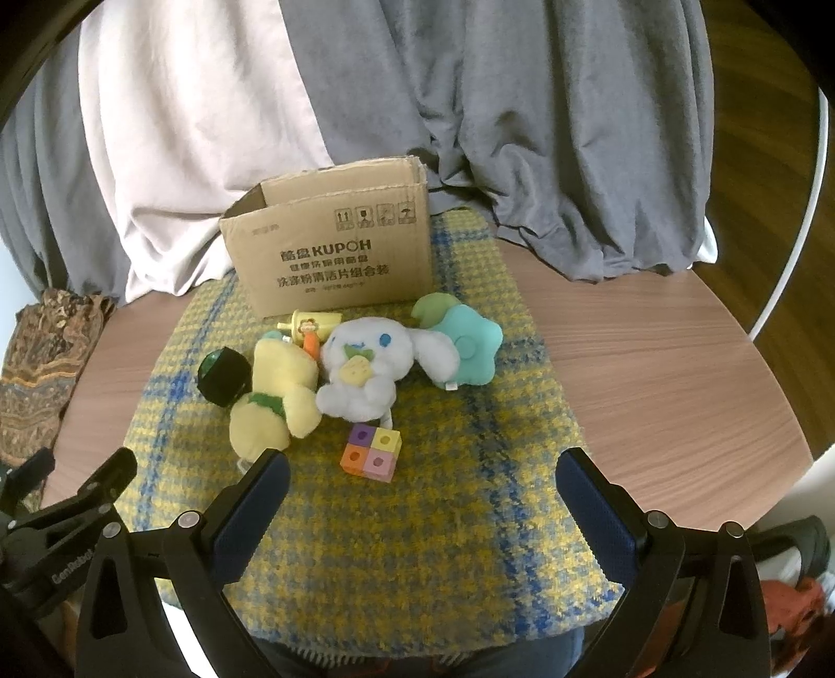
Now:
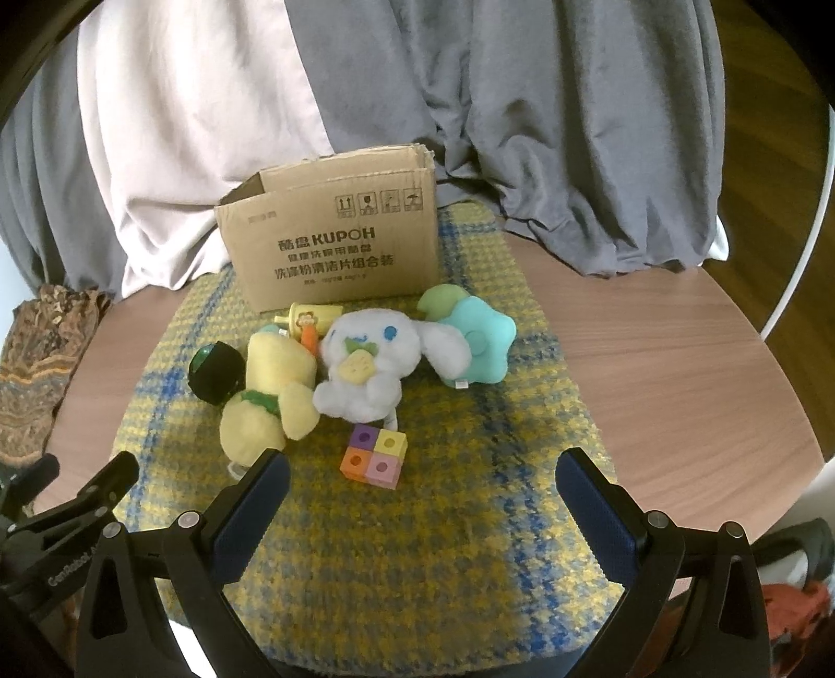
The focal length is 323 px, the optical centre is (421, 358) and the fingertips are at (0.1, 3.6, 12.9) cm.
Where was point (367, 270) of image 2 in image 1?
[364, 279]
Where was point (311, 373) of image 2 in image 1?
[313, 376]
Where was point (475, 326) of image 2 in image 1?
[464, 332]
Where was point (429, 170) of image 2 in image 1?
[421, 185]
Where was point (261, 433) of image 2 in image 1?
[267, 432]
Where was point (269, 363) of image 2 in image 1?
[274, 367]
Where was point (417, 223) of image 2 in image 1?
[410, 235]
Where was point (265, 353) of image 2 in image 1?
[270, 359]
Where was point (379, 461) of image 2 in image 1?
[375, 456]
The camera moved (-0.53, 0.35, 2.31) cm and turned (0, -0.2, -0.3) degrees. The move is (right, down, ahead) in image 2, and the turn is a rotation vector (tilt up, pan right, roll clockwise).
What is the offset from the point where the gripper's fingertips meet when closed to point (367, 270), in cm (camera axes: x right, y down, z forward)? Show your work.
Same point in image 1: (364, 279)
Lens distortion: small
Corrected for the turn = (364, 279) rotated by (0, 0.2, 0.3) degrees = (366, 279)
Parallax in y = 279 − 270 = 9 px, too small to triangulate
Depth by eye ≈ 34.0 cm
Right of the camera ≈ -5.8 cm
Down from the camera ≈ -9.5 cm
From the fingertips = (right, down, depth) − fingertips = (-5.8, -9.5, 34.0) − (0.1, 3.6, 12.9) = (-5.9, -13.1, 21.1) cm
Would closing now pinch that exact spot? no
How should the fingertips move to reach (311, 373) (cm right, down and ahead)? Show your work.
Same point in image 1: (313, 376)
Lens distortion: small
Corrected for the turn = (313, 376) rotated by (0, 0.2, 0.3) degrees = (314, 375)
Parallax in x = 314 − 311 = 3 px, too small to triangulate
Depth by eye ≈ 25.3 cm
Right of the camera ≈ -8.9 cm
Down from the camera ≈ 1.2 cm
From the fingertips = (right, down, depth) − fingertips = (-8.9, 1.2, 25.3) − (0.1, 3.6, 12.9) = (-9.0, -2.4, 12.4) cm
Would closing now pinch that exact spot? no
